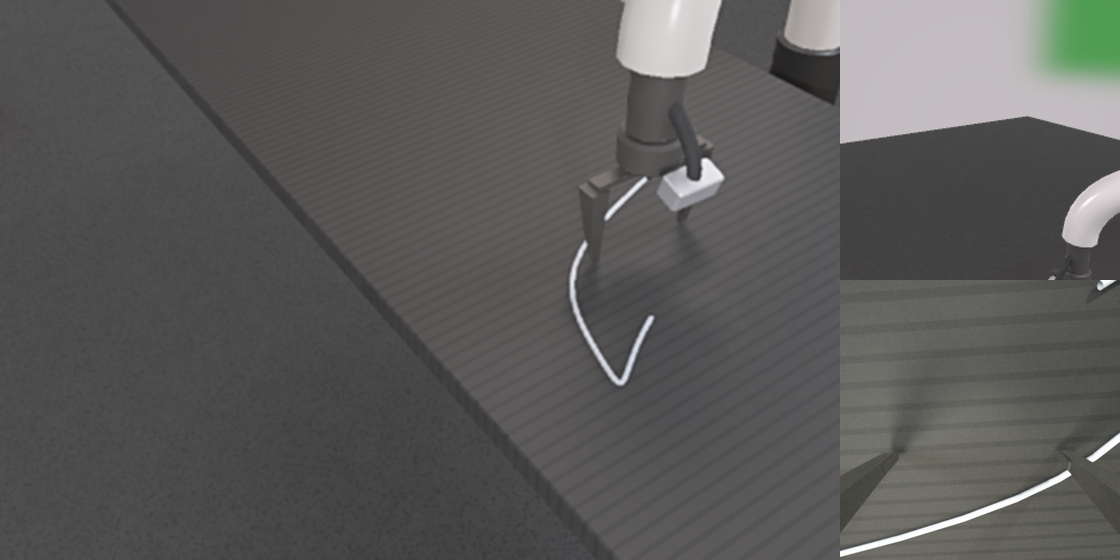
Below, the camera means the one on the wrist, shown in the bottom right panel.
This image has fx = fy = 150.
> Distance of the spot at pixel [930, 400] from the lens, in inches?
3.6 in
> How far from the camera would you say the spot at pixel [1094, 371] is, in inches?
3.4 in
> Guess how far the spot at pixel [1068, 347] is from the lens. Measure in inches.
3.3 in
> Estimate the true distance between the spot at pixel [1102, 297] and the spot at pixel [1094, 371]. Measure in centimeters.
3.6 cm
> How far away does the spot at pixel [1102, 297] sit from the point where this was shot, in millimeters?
76 mm
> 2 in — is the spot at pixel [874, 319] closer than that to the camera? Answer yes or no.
no
